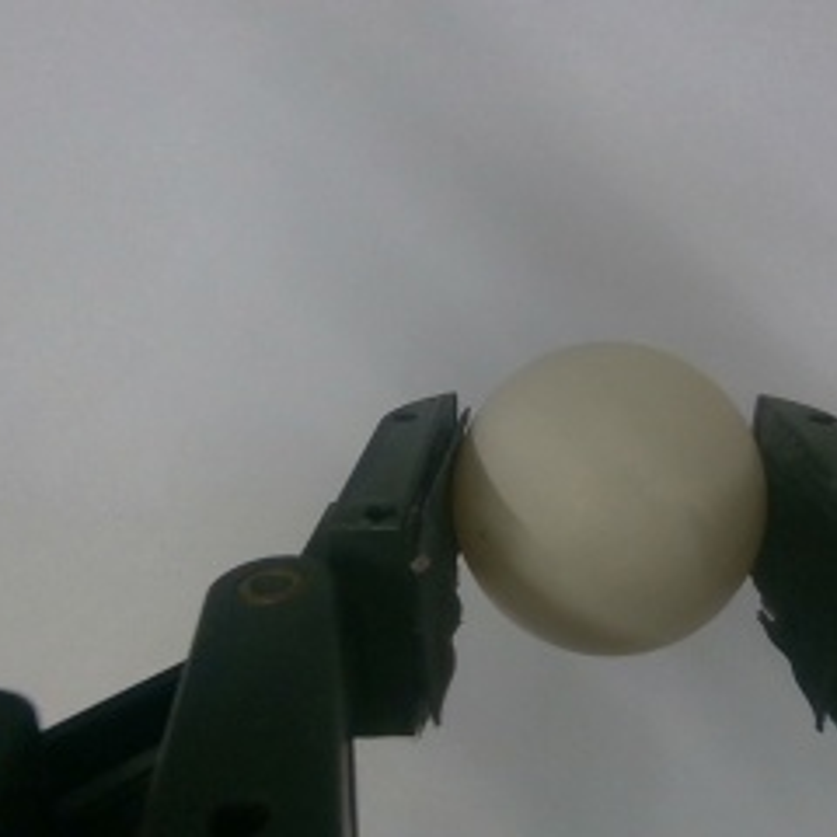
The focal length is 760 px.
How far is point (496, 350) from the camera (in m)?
0.21
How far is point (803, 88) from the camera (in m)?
0.23
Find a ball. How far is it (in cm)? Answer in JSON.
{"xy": [608, 483], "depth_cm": 8.1}
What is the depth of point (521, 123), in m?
0.23
